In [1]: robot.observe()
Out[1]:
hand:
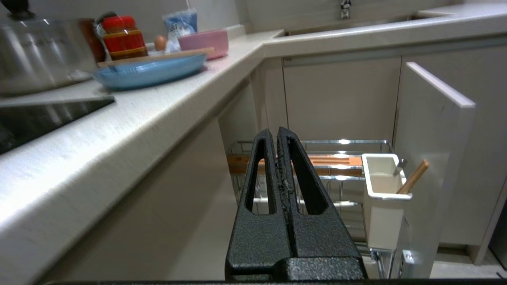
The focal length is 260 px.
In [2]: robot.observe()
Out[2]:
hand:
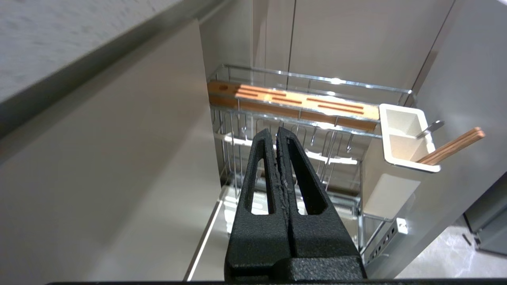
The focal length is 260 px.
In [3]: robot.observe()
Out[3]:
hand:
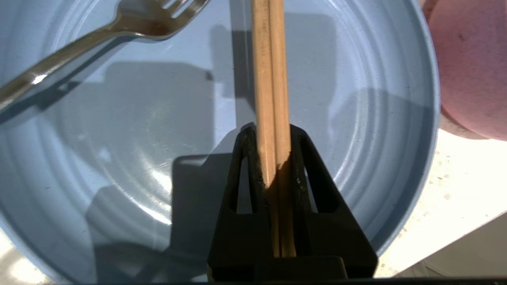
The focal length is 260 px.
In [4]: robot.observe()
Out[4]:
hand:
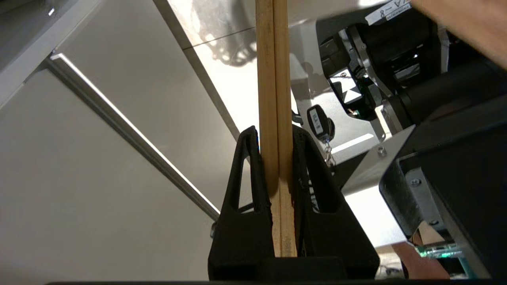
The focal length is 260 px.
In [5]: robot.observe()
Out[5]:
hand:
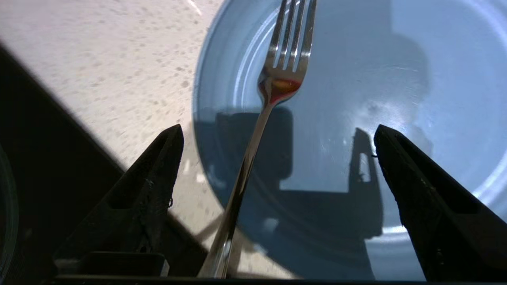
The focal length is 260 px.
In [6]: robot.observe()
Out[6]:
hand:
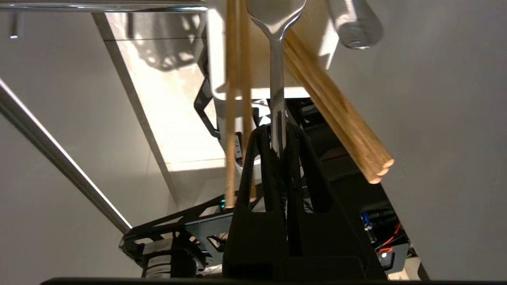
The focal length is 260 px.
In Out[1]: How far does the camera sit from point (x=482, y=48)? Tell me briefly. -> Its depth is about 602 millimeters.
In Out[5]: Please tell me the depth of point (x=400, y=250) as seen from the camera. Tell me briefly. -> Roughly 152 millimeters from the viewpoint.
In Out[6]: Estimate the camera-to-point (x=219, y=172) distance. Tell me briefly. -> Somewhere near 1424 millimeters.
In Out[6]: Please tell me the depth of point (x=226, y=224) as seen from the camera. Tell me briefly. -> Close to 403 millimeters.
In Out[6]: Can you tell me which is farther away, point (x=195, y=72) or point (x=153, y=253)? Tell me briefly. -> It's point (x=195, y=72).
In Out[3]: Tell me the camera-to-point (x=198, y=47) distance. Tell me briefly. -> Close to 132 millimeters.
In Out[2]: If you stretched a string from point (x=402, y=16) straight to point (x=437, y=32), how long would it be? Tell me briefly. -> I get 84 millimeters.
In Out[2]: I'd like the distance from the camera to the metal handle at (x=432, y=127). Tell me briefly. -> Roughly 408 millimeters from the viewpoint.
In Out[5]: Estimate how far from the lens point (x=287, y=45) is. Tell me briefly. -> That's 161 millimeters.
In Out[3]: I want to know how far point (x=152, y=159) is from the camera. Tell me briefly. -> Roughly 132 millimeters from the viewpoint.
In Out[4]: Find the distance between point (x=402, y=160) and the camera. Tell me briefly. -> About 283 millimeters.
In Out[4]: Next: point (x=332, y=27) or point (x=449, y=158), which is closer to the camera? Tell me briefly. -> The closer one is point (x=449, y=158).
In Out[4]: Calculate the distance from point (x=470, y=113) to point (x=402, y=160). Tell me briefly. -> Close to 83 millimeters.
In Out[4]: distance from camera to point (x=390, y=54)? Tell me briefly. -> It's roughly 520 millimeters from the lens.
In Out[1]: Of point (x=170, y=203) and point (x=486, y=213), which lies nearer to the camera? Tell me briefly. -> It's point (x=170, y=203).
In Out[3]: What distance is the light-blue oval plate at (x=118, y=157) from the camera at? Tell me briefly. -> I'd say 131 millimeters.
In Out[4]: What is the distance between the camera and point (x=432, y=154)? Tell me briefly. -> Close to 263 millimeters.
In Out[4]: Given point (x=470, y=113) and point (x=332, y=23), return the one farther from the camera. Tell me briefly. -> My answer is point (x=332, y=23).
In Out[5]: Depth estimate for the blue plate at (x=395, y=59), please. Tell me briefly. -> Estimated at 153 millimeters.
